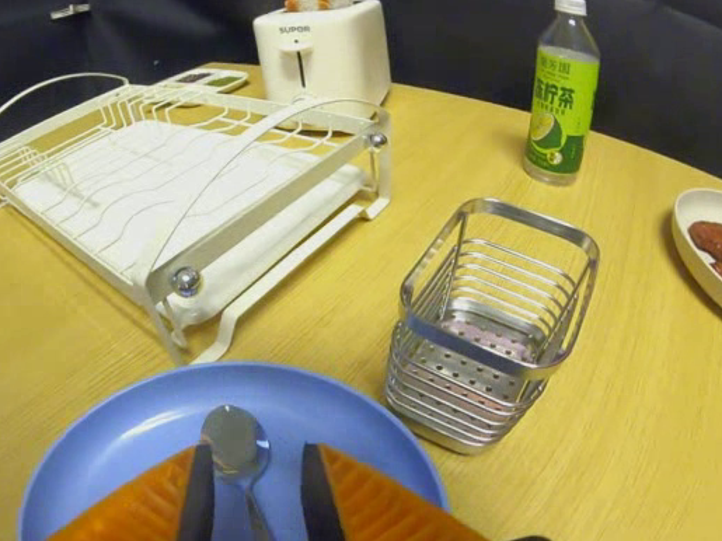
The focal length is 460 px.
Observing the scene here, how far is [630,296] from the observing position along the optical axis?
1.010 feet

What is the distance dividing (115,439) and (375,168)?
304 mm

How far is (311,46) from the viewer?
41.6cm

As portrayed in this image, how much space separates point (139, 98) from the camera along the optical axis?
0.519 metres

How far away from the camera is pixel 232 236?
0.256 m

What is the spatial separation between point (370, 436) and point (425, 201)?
0.266 meters

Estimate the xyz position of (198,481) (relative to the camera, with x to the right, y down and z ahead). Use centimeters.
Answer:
(-4.3, 6.9, 11.1)

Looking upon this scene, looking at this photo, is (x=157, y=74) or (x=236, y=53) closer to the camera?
(x=236, y=53)

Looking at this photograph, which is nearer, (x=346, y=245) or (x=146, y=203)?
(x=346, y=245)

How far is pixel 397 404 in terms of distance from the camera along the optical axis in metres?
0.221

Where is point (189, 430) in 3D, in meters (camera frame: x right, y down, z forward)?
(-0.081, 0.092, 0.202)

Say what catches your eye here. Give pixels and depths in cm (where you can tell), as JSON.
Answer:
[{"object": "white toaster", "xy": [324, 46], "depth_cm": 41.7}, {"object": "green bottle", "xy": [561, 97], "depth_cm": 36.1}, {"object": "white dish rack", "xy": [175, 181], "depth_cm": 42.1}, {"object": "blue plate", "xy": [351, 414], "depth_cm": 20.3}, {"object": "metal wire basket", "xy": [494, 323]}, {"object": "metal spoon", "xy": [236, 442]}]

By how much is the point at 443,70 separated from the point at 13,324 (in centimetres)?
69.2

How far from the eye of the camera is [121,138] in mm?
529

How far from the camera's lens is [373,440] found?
0.195 meters

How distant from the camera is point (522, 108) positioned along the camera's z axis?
642mm

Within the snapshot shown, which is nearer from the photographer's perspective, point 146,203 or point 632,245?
point 632,245

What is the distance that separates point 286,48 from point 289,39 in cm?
1.1
